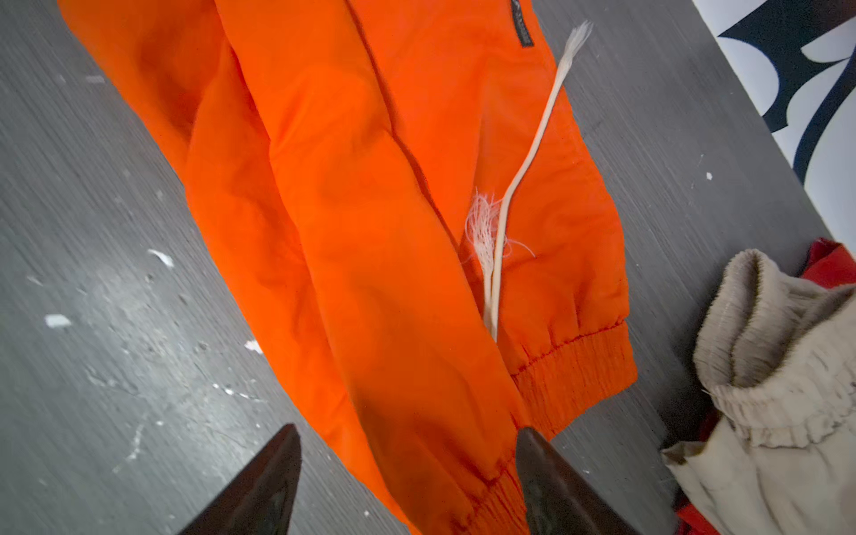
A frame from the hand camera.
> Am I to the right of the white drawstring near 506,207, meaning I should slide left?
no
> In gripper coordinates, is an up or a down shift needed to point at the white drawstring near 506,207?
up
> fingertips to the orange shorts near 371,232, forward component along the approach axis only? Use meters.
0.108 m
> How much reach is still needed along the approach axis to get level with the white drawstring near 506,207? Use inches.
6.0 in
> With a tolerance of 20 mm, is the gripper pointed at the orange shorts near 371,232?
no
